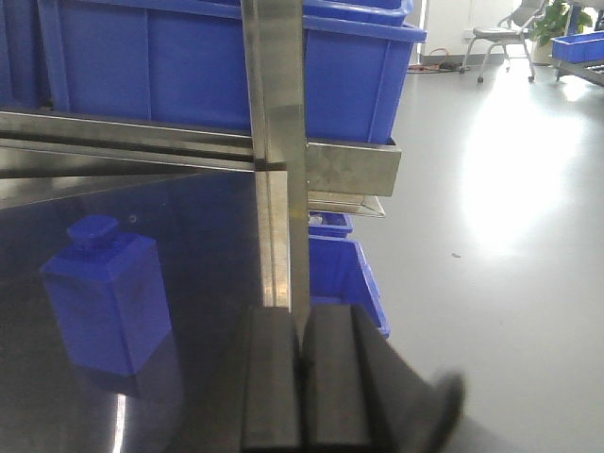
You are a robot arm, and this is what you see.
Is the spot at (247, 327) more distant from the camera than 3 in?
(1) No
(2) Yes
2
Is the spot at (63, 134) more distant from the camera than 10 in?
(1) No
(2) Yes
2
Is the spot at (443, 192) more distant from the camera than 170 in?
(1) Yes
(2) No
2
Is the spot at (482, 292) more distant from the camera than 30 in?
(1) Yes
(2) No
1
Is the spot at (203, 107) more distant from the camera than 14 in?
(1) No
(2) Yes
2
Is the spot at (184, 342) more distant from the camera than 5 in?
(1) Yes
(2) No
1
